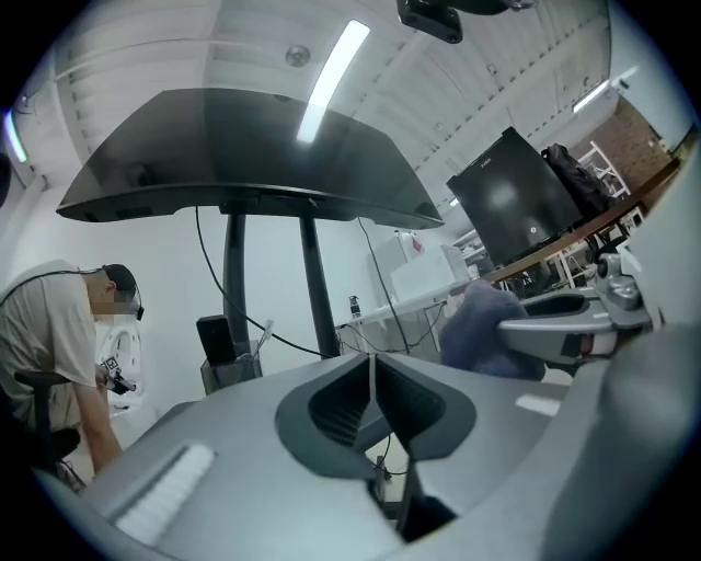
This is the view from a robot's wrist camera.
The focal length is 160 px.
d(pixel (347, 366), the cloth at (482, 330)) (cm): 12.1
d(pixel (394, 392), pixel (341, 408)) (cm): 3.2
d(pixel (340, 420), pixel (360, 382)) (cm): 2.5
